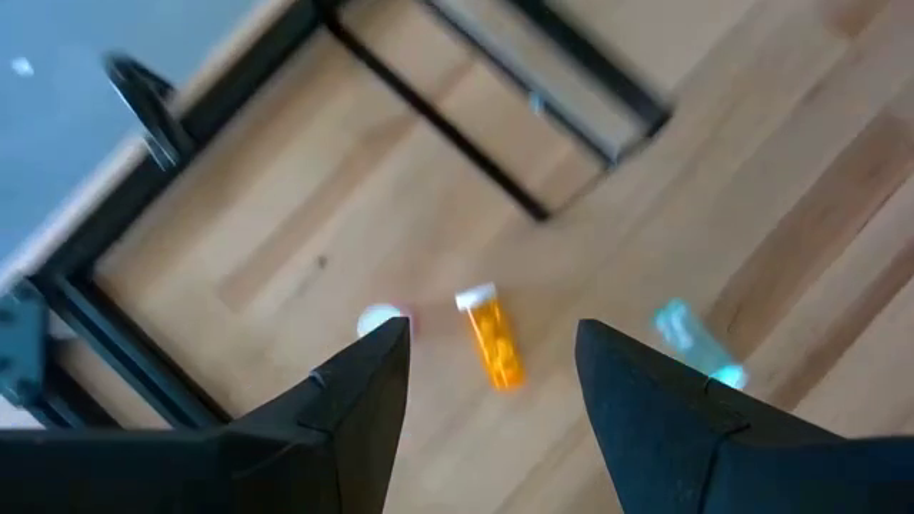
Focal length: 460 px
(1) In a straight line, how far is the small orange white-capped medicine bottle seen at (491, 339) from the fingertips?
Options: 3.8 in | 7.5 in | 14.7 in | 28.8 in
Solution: 7.5 in
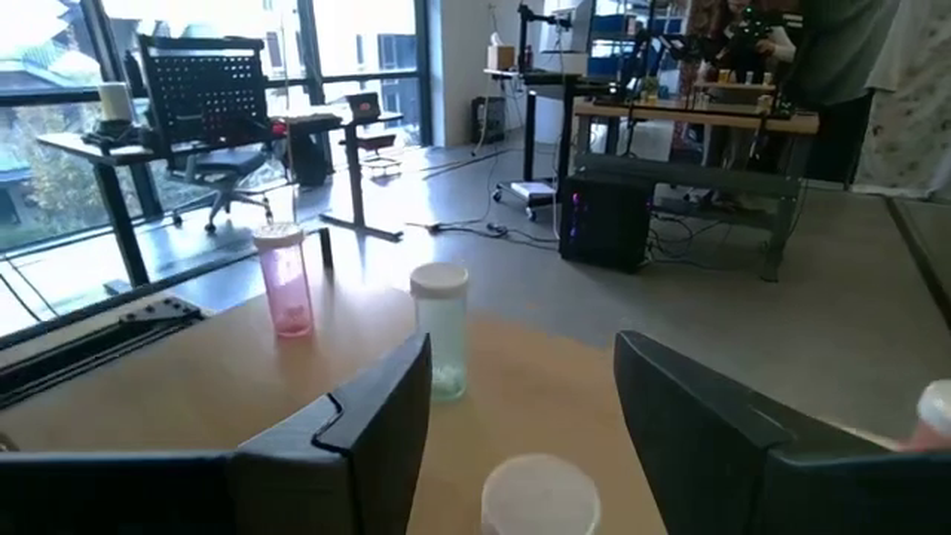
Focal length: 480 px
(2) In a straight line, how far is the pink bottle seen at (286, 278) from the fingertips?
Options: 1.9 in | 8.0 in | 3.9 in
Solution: 8.0 in
